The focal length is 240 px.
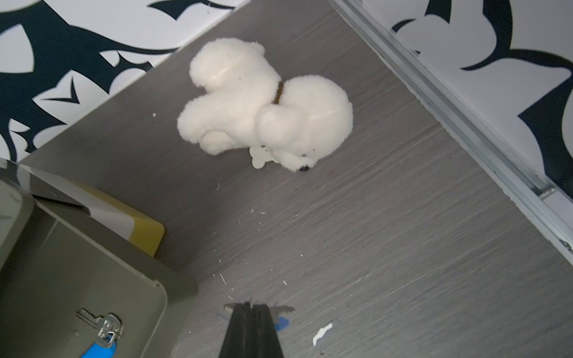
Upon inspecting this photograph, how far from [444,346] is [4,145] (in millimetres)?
869

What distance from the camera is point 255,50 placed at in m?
0.322

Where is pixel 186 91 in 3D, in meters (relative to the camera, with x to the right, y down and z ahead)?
(-0.205, -0.166, 0.471)

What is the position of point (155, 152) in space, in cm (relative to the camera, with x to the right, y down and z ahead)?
(-25.5, -4.8, 44.2)

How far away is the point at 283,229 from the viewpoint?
368 millimetres

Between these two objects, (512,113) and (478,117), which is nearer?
(512,113)

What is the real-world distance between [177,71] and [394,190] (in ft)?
1.518

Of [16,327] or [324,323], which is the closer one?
[16,327]

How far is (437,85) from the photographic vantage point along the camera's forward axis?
401 millimetres

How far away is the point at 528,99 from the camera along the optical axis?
0.326 meters

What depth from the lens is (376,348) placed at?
315mm

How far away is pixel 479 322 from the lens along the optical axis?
310 mm

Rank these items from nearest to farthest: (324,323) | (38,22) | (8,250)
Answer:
(8,250)
(324,323)
(38,22)

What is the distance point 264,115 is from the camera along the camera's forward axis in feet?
1.002

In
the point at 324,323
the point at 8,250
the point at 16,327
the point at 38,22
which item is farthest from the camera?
the point at 38,22

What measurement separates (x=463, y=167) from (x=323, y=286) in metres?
0.241

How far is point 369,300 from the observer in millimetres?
330

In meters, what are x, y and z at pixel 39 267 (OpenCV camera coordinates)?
(-0.256, 0.086, 0.220)

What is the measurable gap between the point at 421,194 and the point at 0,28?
69.7 centimetres

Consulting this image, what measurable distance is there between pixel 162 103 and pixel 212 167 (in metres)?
0.188

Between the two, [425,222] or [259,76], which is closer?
[259,76]

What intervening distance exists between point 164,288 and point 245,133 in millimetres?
212

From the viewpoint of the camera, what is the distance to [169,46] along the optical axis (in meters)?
0.507
